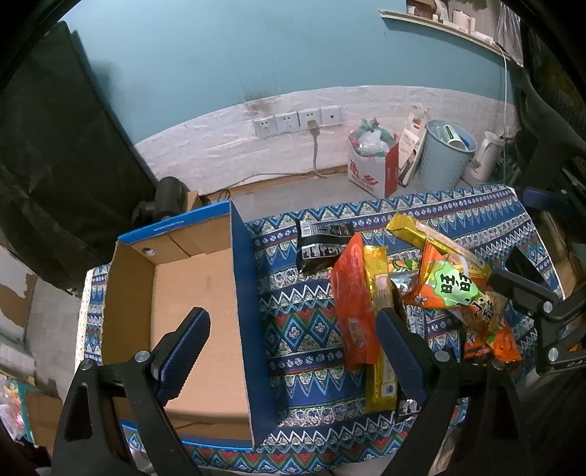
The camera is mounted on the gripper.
> how far away is the green-labelled orange bag seen at 454,286 from the camera in this shot
(Unit: centimetres)
19.2 cm
> Depth-wise, the pale blue bin seen at 445,154 or the open blue cardboard box seen at 194,293: which comes first?
the open blue cardboard box
> Estimate the camera's range to the patterned cloth seen at 304,319. (Unit: centimetres)
28.5 cm
> Going by depth from the camera, is the red-and-white bag seen at 374,165 the nearer one relative to the orange packet seen at 354,308? (yes/no)
no
